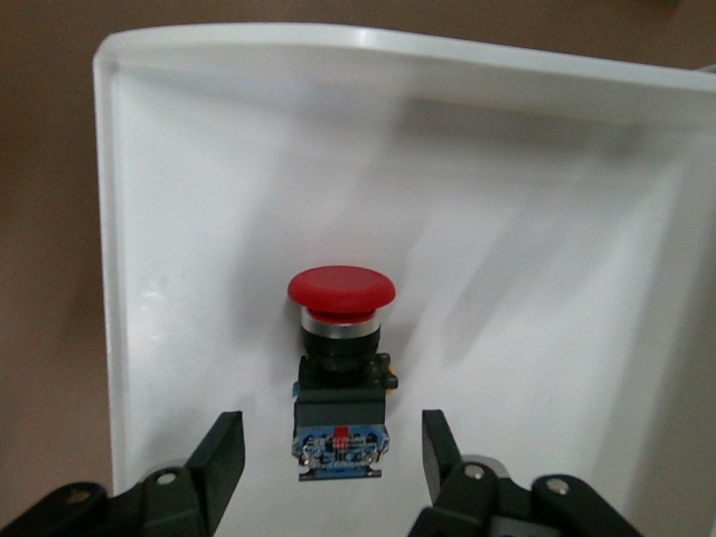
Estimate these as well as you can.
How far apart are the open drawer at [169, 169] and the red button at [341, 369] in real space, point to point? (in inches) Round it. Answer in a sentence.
Between the open drawer at [169, 169] and the red button at [341, 369], the distance is 4 inches.
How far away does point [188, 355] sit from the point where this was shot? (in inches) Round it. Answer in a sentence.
Point [188, 355] sits 7 inches from the camera.
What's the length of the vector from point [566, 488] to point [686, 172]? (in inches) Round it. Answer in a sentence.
From point [566, 488] to point [686, 172] it is 6 inches.
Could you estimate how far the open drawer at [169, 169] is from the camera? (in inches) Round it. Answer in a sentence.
The camera's distance to the open drawer at [169, 169] comes out to 6 inches.
